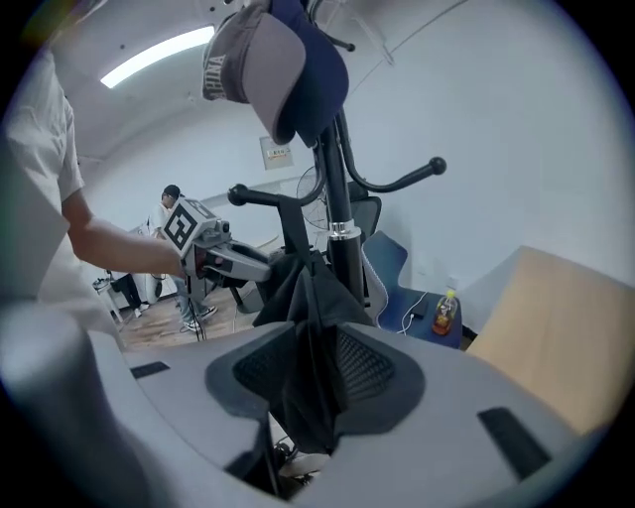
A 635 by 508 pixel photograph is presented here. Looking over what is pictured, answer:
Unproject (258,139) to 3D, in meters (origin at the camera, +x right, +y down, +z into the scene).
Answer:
(-0.983, -1.852, 2.016)

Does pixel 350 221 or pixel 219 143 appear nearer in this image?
pixel 350 221

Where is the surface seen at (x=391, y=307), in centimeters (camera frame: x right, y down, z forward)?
(40.3, 30.3, 75.5)

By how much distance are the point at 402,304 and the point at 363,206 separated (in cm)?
74.9

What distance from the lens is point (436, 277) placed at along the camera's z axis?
101.8 centimetres

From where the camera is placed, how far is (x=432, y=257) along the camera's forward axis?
1018mm

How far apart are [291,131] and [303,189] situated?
5.846 ft

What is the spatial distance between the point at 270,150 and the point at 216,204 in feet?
4.12

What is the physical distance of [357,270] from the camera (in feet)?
0.78

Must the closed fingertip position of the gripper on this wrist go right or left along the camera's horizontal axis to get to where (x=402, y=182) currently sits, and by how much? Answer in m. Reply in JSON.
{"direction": "right", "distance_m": 0.112}

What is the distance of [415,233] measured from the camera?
1115 millimetres

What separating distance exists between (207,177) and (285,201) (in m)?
2.70

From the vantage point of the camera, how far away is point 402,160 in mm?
988

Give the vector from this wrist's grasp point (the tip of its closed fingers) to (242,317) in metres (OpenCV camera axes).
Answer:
(-0.990, 0.796, 1.650)

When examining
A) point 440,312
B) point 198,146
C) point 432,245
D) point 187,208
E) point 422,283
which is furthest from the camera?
point 198,146

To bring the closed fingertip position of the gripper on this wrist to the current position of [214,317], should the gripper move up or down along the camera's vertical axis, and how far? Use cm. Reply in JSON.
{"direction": "down", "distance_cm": 89.5}

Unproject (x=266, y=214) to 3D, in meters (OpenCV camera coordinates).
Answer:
(-0.884, -0.638, 2.424)

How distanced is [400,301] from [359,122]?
5.473 feet

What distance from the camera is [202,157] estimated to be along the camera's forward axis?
1779 mm

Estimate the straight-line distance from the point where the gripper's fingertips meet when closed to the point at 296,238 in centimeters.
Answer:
8.5

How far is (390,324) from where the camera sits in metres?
0.65

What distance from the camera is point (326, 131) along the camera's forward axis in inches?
6.41

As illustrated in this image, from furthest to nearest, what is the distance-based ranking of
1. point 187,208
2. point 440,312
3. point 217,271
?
point 440,312, point 217,271, point 187,208

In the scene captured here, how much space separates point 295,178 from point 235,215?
3.903 feet

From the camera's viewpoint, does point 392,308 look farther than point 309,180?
No

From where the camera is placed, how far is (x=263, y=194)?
144 mm

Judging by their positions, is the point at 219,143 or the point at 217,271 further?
the point at 219,143
